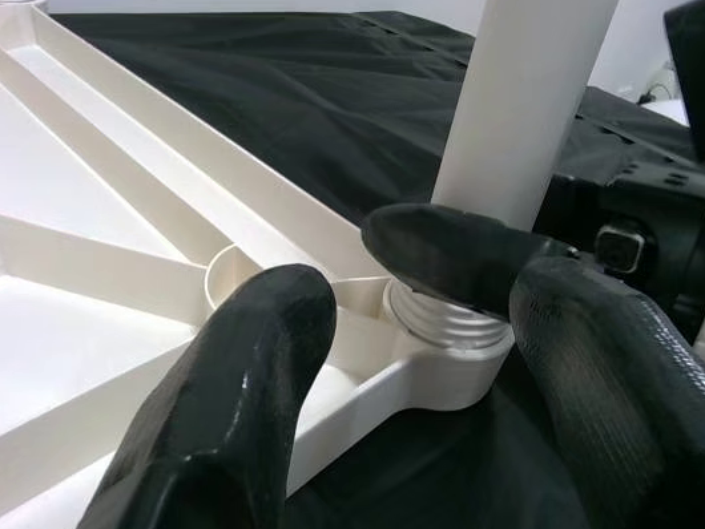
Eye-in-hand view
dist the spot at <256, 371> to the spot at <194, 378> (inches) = 0.3
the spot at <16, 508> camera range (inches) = 5.6
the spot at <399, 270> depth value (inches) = 6.4
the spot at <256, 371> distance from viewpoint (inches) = 2.6
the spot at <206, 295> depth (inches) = 7.3
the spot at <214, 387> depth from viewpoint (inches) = 2.5
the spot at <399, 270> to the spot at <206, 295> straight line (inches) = 2.7
